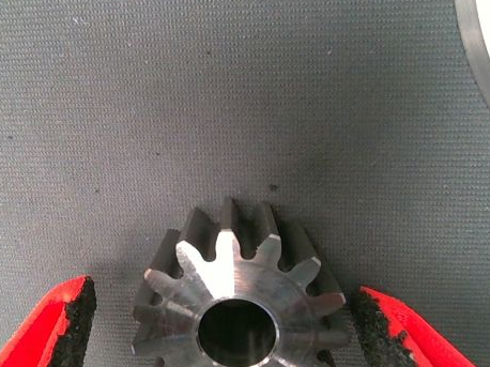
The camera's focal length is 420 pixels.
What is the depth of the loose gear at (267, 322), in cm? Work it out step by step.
Actual size ≈ 4.1 cm
Edges: (145, 280), (338, 347)
Size in the image = sqrt((338 - 145)^2 + (347 - 280)^2) = 204 px
Distance = focal length * actual size / size in the image = 420 * 4.1 / 204 = 8.4 cm
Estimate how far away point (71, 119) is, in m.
0.097
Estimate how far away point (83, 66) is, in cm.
9.4
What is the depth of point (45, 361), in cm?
6.8
